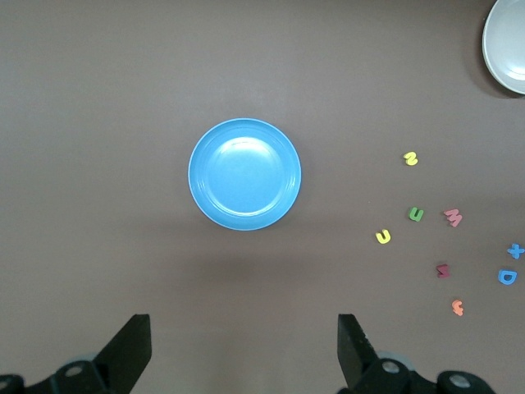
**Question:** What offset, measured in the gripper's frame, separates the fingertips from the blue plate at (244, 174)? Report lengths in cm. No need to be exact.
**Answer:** left: 3cm / up: 7cm / forward: 42cm

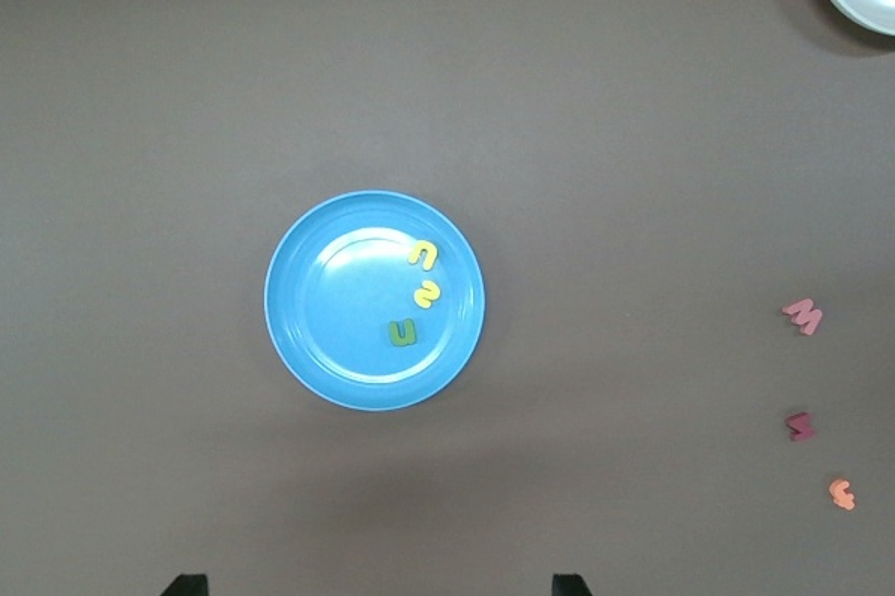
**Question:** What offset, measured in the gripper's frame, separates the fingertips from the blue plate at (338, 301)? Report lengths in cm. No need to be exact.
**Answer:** left: 6cm / up: 9cm / forward: 39cm

